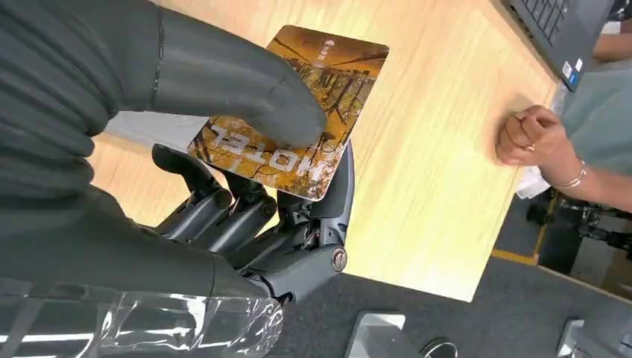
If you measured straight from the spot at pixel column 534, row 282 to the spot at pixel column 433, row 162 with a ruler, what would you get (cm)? Around 239.4 centimetres.
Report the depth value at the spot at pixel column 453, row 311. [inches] Around 70.6 inches.
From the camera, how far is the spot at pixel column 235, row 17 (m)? Around 0.246 metres.
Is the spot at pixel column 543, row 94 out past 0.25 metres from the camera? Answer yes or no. Yes.
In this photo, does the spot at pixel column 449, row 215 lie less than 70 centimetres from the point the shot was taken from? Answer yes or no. Yes.
